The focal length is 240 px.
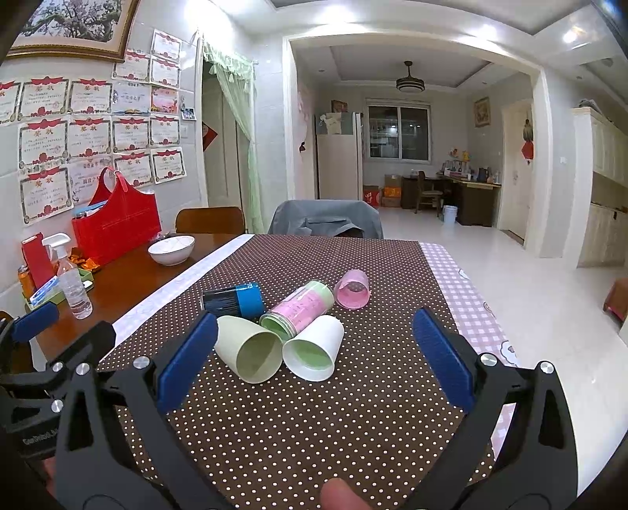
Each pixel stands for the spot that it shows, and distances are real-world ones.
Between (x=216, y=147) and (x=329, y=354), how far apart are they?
2.568m

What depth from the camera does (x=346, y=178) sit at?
12.868 ft

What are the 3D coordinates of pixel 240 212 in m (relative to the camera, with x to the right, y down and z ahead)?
(-0.351, -0.143, 1.100)

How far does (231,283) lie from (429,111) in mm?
5326

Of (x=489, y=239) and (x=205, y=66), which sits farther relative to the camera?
(x=489, y=239)

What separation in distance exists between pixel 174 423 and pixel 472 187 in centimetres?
425.4

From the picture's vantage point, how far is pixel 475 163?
3.883m

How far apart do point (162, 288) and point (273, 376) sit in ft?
1.341

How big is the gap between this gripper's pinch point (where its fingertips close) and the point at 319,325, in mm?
216

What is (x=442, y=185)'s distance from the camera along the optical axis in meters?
4.245

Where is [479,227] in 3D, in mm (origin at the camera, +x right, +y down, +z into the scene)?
(2784, -267, 3401)

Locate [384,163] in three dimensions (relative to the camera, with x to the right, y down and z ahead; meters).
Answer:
(1.484, -1.695, 4.805)

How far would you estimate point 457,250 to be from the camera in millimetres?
2543

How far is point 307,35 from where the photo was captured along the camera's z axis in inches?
74.62

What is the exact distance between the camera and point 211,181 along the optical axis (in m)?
2.408

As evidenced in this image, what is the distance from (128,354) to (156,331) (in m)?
0.082

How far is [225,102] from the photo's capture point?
7.021ft

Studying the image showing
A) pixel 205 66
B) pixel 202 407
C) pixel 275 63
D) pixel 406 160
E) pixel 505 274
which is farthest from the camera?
pixel 406 160

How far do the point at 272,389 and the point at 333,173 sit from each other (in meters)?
3.925

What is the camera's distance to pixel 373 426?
0.220 metres

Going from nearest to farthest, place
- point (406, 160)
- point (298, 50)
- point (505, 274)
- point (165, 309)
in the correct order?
point (165, 309) < point (505, 274) < point (298, 50) < point (406, 160)

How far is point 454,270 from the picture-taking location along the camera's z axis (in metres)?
0.578

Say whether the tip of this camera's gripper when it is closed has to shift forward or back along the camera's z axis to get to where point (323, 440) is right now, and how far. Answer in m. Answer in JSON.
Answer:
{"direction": "forward", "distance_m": 0.077}

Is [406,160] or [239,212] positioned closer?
[239,212]

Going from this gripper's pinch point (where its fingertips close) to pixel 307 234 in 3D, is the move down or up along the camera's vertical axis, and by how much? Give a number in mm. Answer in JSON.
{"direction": "up", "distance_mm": 77}

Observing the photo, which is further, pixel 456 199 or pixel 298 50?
pixel 456 199

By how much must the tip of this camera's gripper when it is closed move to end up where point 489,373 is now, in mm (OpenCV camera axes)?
(56, 6, -74)
